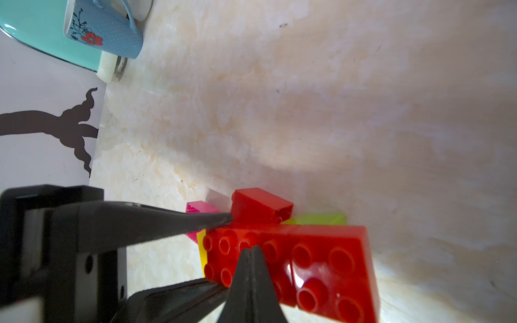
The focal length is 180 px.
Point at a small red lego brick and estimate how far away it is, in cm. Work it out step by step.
Pixel: (257, 206)
Opposite edges: (231, 205), (293, 205)
Size in the image = 293 − 231 = 62 px
True size ≈ 4.9 cm
Depth = focal length × true size / size in the image = 180 × 4.9 / 62 = 14.2 cm
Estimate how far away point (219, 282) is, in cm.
11.9
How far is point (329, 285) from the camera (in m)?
0.080
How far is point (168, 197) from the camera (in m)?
0.265
